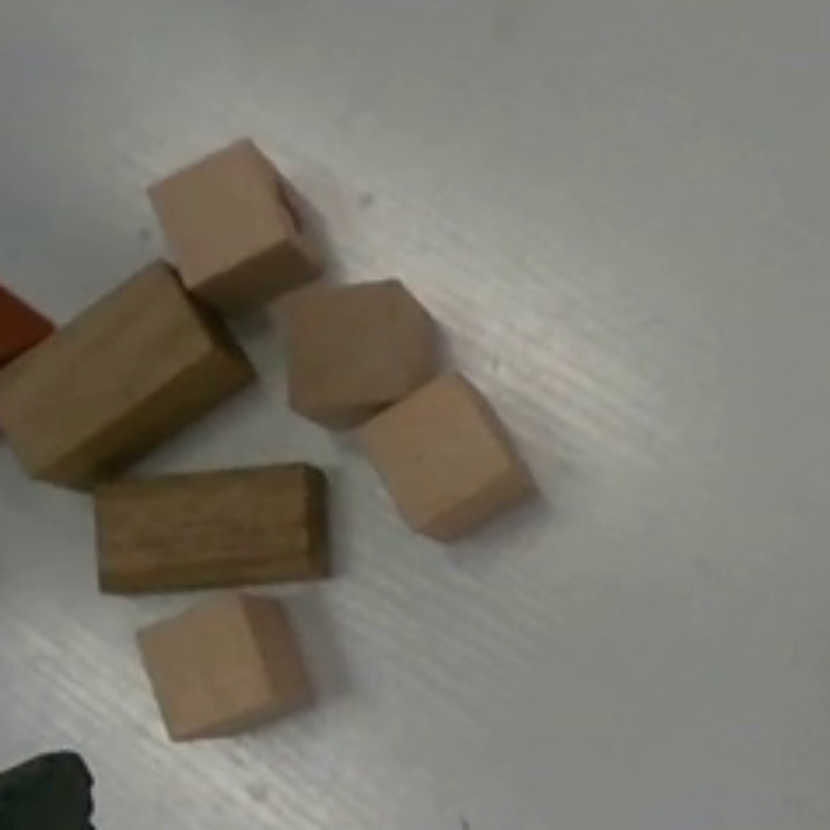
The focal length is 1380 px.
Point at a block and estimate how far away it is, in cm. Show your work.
Location: (211, 523)
Edges: (95, 541), (325, 520)
Apparent size = sqrt((325 - 95)^2 + (541 - 520)^2) = 231 px
Physical size ≈ 6.2 cm
Distance from the camera = focal length * physical size / apparent size = 1380 * 6.2 / 231 = 37.0 cm
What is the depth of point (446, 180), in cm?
36.7
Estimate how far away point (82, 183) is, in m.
0.385
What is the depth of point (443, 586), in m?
0.362
